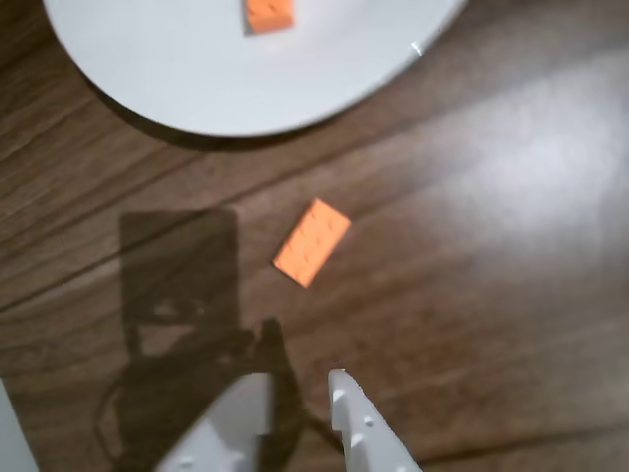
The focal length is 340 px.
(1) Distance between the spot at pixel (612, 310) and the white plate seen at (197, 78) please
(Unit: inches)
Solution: About 7.6 inches.
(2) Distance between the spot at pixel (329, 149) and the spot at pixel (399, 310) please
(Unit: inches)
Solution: About 3.0 inches.
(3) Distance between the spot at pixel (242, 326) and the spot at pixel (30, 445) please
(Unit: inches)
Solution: About 6.0 inches.
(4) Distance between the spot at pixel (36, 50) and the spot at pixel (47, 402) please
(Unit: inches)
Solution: About 7.8 inches.
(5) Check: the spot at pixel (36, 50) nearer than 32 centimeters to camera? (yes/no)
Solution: Yes.
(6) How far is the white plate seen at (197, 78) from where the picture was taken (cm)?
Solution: About 15.0 centimeters.
